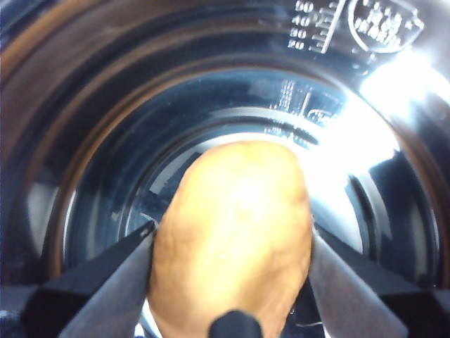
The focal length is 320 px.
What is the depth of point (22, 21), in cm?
10.4
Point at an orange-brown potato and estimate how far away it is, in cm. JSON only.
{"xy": [235, 196], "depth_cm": 10.3}
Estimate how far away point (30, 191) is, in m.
0.134
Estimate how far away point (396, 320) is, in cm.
7.0
